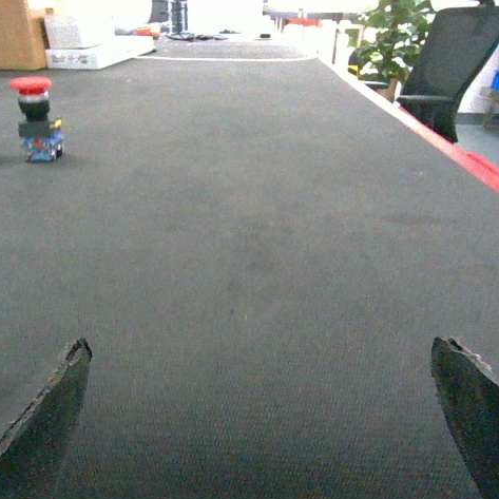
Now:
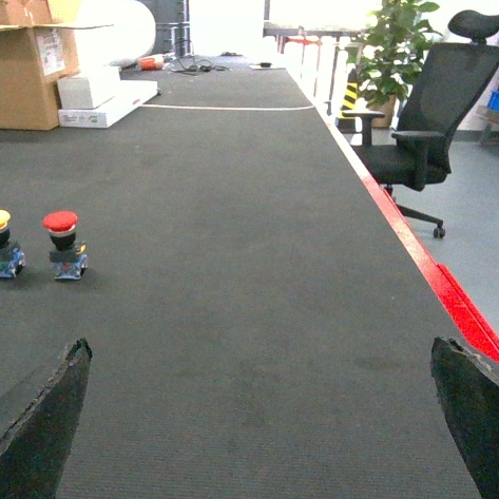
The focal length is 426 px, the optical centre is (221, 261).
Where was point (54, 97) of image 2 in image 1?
[41, 35]
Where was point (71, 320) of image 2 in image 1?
[40, 187]
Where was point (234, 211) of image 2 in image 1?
[234, 119]
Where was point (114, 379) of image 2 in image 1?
[87, 229]
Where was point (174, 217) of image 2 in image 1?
[167, 123]
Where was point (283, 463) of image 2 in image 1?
[301, 297]
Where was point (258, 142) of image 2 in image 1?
[259, 78]
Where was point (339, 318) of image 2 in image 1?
[359, 187]
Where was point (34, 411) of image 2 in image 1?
on the gripper
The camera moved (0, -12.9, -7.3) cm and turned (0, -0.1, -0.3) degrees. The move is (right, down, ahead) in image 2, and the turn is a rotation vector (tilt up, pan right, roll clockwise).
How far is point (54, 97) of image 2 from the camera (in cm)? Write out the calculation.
Match in image 1: (41, 35)
Lens distortion: small
Corrected for the turn = (41, 35) rotated by (0, 0.1, 0.3) degrees = (43, 34)
Disparity in y = 34 - 97 = -63 px
Pixels from centre = 34 - 261 = -227 px
Depth = (focal length * move down - pixels from centre * move ahead) / disparity = (426 * (-12.9) - (-227) * (-7.3)) / (-63) = (-5495.4 - 1657.1) / (-63) = -7152.5 / (-63) = 113.5 cm
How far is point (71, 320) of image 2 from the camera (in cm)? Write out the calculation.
Match in image 1: (40, 187)
Lens distortion: small
Corrected for the turn = (40, 187) rotated by (0, 0.1, 0.3) degrees = (41, 186)
Disparity in y = 186 - 320 = -134 px
Pixels from centre = 186 - 261 = -75 px
Depth = (focal length * move down - pixels from centre * move ahead) / disparity = (426 * (-12.9) - (-75) * (-7.3)) / (-134) = (-5495.4 - 547.5) / (-134) = -6042.9 / (-134) = 45.1 cm
